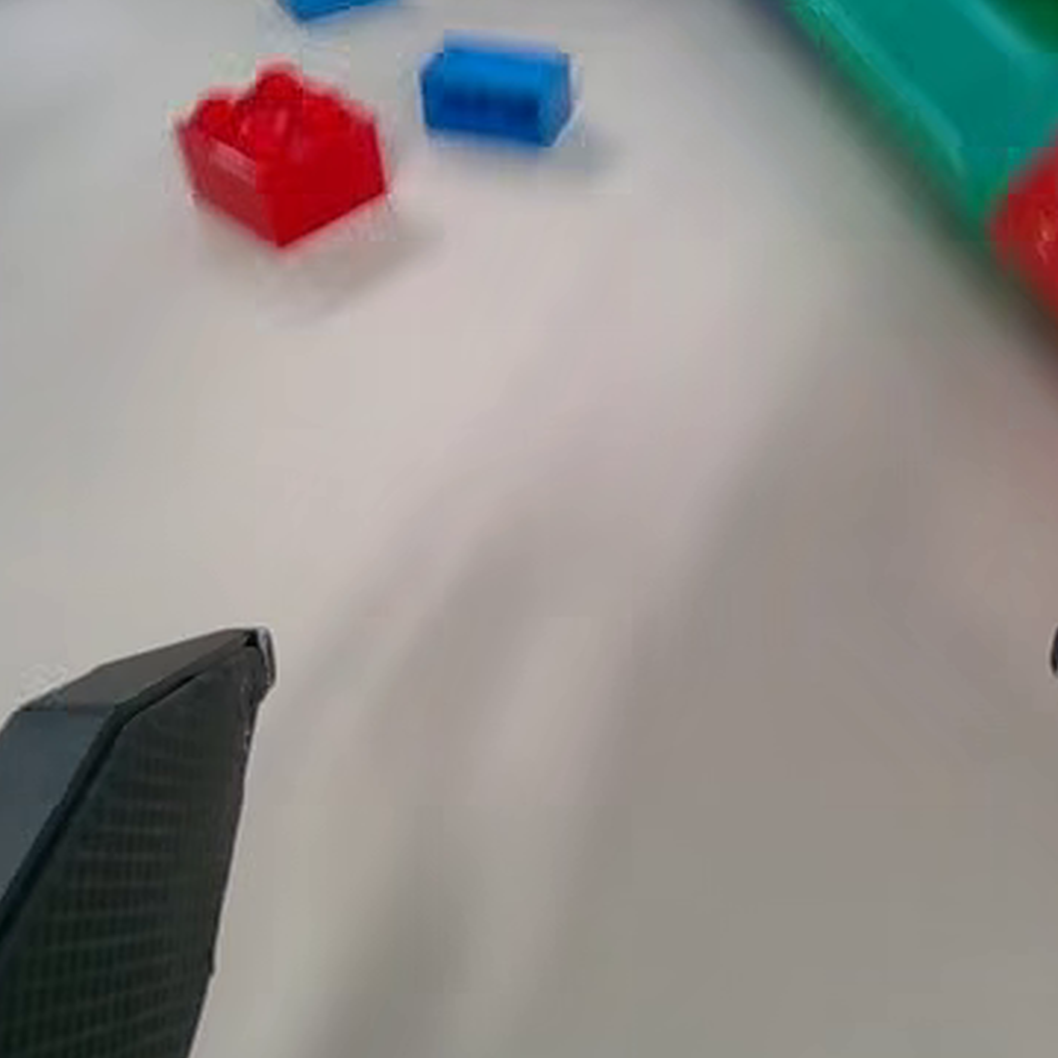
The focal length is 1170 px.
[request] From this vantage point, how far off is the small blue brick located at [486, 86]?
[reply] 26.7 centimeters
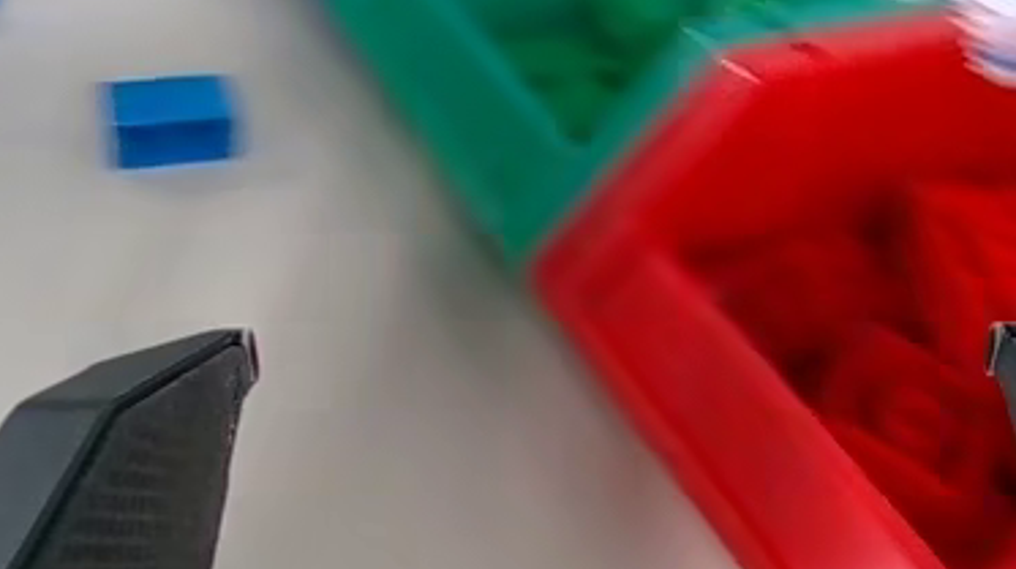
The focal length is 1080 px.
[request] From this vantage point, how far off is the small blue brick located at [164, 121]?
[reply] 27.9 centimeters
